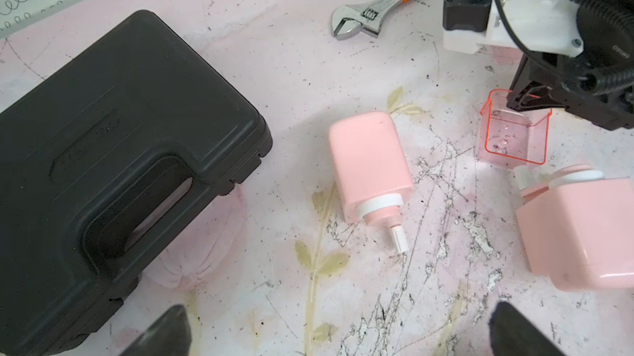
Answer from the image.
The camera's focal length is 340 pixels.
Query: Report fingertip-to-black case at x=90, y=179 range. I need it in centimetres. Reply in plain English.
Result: Measured from the fingertips, the black case is 26.0 centimeters away.
